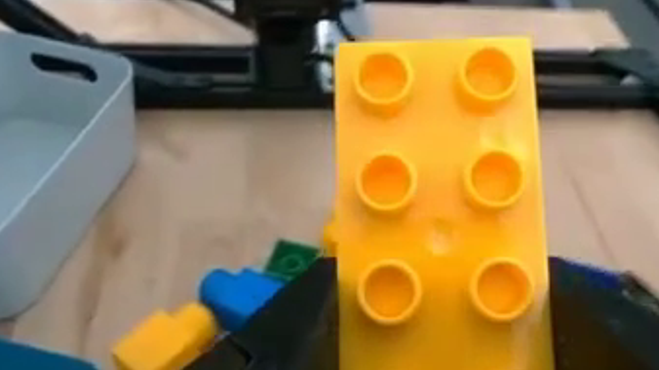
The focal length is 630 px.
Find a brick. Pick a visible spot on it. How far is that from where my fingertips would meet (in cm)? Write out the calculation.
Where the fingertips would meet: at (434, 283), depth: about 10.9 cm
Brick: at (441, 242), depth: about 9.7 cm
Ahead = object depth - fingertip depth = 9.7 - 10.9 = -1.2 cm
Right of the fingertips: about 0.0 cm
Down from the fingertips: about -0.8 cm
Distance = sqrt(ahead^2 + right^2 + down^2) = sqrt((-1.2)^2 + 0.0^2 + (-0.8)^2) = 1.4 cm
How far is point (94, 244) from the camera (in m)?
0.444
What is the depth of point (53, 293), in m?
0.413
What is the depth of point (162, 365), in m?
0.353
